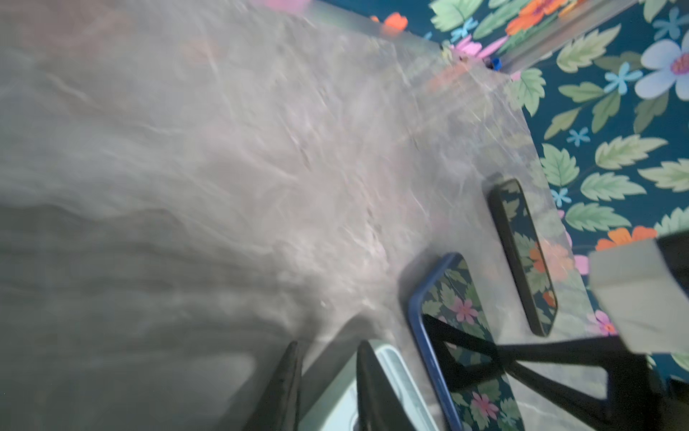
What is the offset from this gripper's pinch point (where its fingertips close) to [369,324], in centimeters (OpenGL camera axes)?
(2.0, -0.1, -2.9)

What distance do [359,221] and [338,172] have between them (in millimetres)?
28

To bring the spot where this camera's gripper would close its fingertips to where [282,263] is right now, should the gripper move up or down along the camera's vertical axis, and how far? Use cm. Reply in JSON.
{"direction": "up", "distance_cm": 3.3}

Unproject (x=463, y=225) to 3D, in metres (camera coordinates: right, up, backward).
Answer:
(0.116, -0.006, -0.210)

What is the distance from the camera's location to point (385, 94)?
0.181 meters

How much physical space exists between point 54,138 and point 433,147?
0.725 ft

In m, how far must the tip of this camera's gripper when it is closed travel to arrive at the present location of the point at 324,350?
0.013

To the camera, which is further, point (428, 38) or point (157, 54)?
point (428, 38)

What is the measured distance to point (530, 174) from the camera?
1.180 feet

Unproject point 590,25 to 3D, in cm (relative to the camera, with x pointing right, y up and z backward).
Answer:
(39.6, 27.5, -36.6)

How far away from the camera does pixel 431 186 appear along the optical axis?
191 mm

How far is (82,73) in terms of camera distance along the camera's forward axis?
0.079 metres

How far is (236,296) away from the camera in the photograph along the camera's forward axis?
0.297 ft

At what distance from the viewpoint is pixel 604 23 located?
1.196 feet

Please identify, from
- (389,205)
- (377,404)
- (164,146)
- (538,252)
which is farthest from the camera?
(538,252)

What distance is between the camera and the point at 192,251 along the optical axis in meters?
0.086

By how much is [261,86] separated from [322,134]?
3.8 centimetres

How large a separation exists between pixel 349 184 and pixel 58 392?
126 millimetres

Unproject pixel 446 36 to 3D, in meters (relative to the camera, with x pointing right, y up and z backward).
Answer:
(0.145, 0.214, -0.301)

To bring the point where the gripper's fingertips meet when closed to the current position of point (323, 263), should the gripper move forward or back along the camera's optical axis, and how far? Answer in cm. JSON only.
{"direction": "forward", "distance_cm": 2.1}

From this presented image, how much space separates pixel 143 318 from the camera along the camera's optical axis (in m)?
0.074

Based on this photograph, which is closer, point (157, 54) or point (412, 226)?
point (157, 54)

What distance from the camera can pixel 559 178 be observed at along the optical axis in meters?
0.449

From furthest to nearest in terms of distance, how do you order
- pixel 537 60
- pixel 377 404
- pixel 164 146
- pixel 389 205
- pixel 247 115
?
pixel 537 60 > pixel 389 205 > pixel 247 115 > pixel 164 146 > pixel 377 404

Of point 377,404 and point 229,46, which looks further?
point 229,46

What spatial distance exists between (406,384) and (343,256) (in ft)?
0.226

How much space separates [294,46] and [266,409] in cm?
15.7
